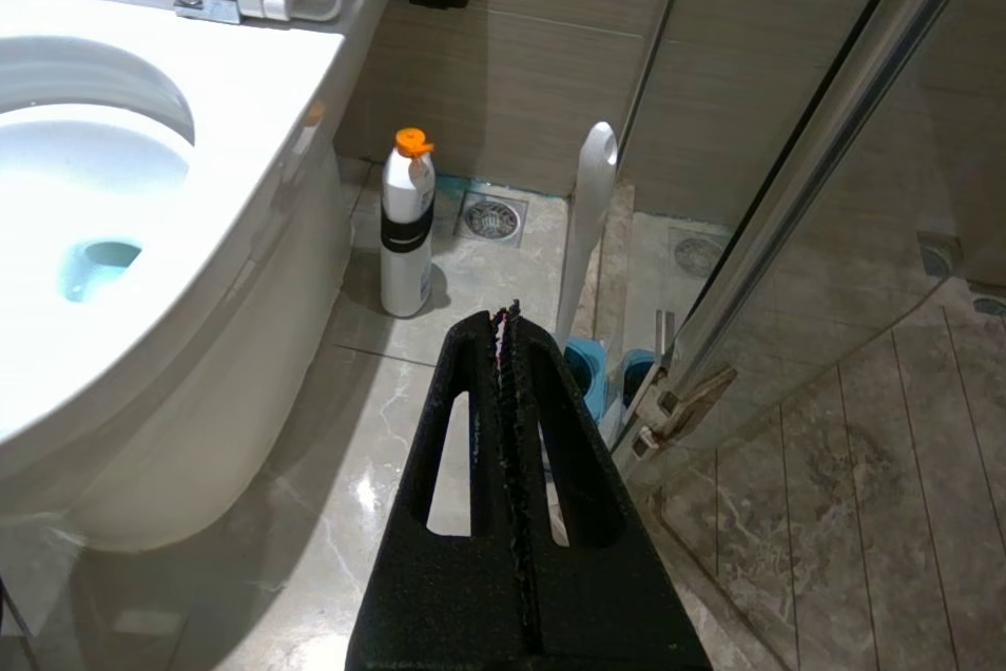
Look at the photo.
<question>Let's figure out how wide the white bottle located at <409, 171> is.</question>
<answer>5.8 centimeters</answer>
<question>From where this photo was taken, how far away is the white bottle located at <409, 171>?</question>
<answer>72.6 centimeters</answer>
